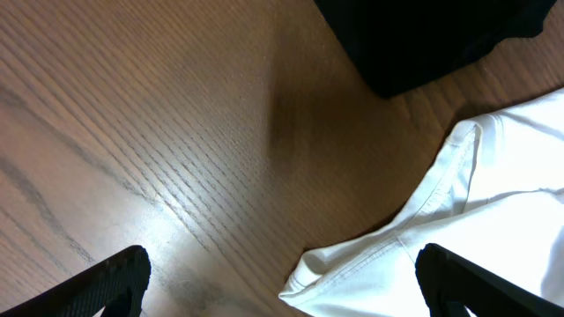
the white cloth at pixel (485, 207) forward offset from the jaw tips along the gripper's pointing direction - 4 in.
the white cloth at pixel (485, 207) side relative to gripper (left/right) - Right.
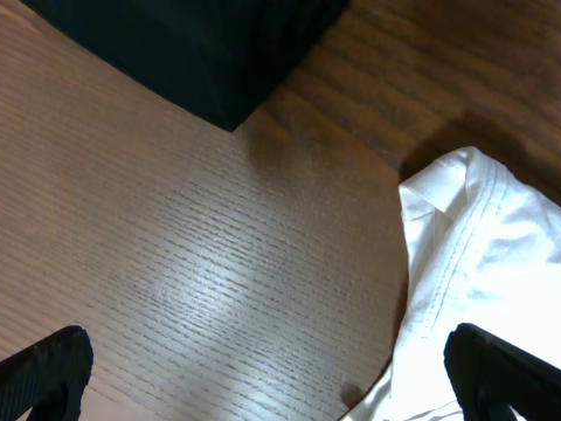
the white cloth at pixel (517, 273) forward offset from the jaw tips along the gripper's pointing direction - 3 in.
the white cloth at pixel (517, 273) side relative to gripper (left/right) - Right.
